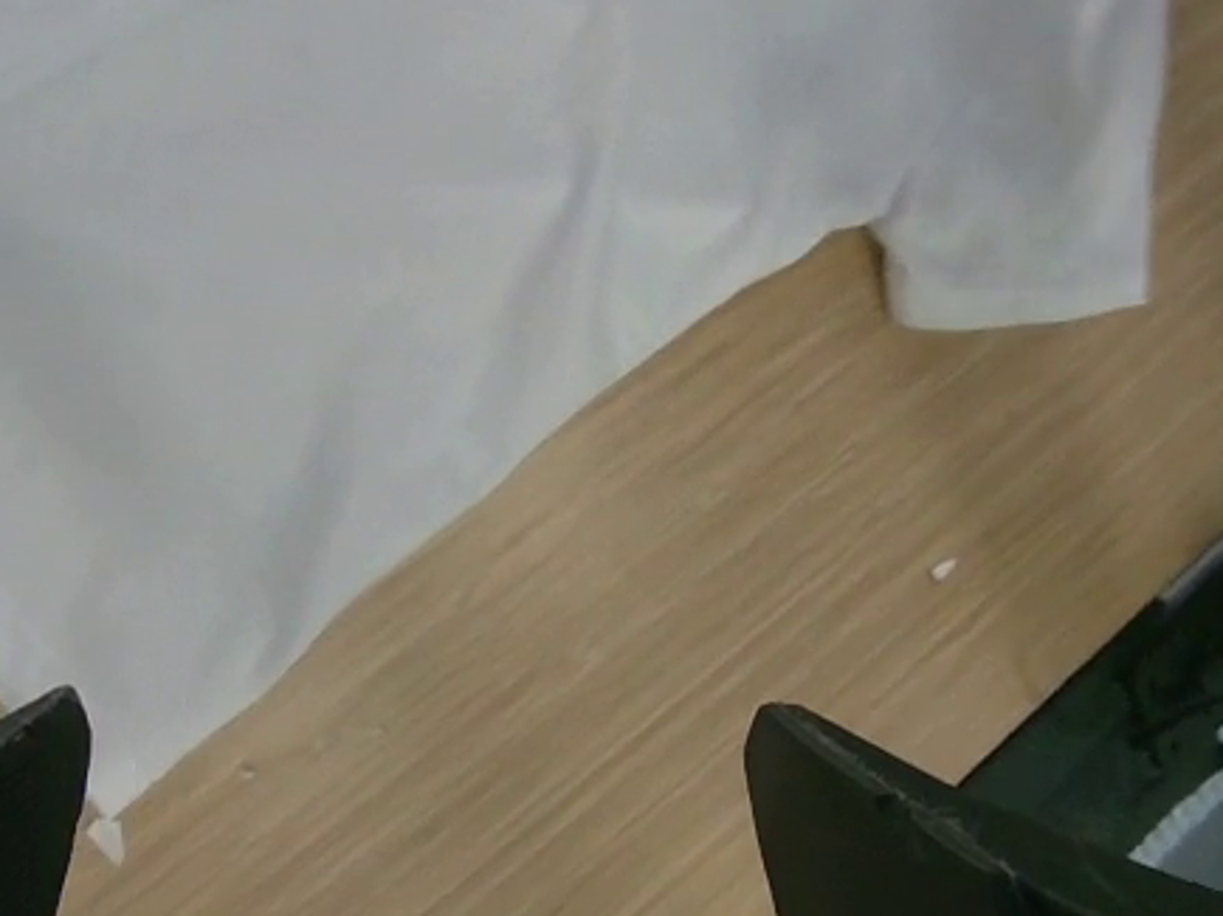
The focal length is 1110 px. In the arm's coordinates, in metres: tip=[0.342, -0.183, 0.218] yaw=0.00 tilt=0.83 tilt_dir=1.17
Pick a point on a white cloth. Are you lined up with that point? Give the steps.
White cloth: pixel (139, 356)
Spot straight below the gripper: (166, 562)
Gap right in the image ≈ -0.006 m
Gap up in the image ≈ 0.060 m
Image right, in the arm's axes = (cos(yaw), sin(yaw)) = (cos(0.00), sin(0.00)) = (1.000, 0.000)
Image up, in the arm's axes = (-sin(yaw), cos(yaw)) = (0.000, 1.000)
Move = gap right × image right + gap up × image up = -0.006 × (1.000, 0.000) + 0.060 × (0.000, 1.000) = (-0.006, 0.060) m
Goal = tip + move = (0.342, -0.183) + (-0.006, 0.060) = (0.336, -0.123) m
Distance to move = √((-0.006)² + 0.060²) = 0.060 m
Lined up (within 0.02 m)? 0.060 ≥ 0.02, so no
